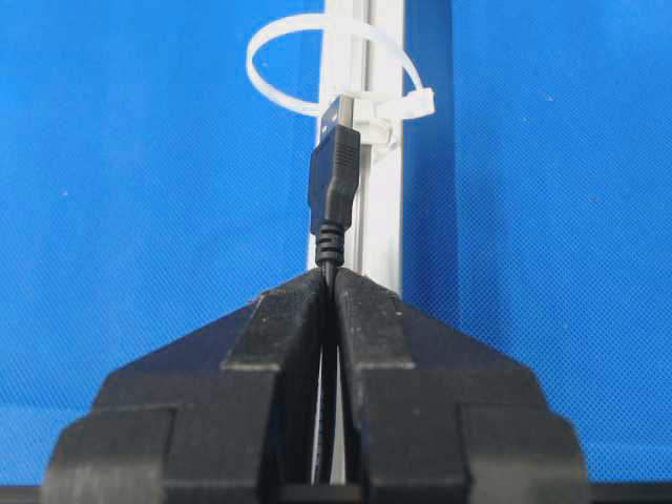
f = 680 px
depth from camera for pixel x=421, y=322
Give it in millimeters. 105
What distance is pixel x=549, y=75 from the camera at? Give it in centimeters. 27.5
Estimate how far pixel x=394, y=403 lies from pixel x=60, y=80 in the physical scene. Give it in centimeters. 24.5
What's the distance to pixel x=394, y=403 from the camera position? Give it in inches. 2.9
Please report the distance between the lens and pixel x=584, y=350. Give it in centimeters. 23.0
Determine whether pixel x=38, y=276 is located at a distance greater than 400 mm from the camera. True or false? false
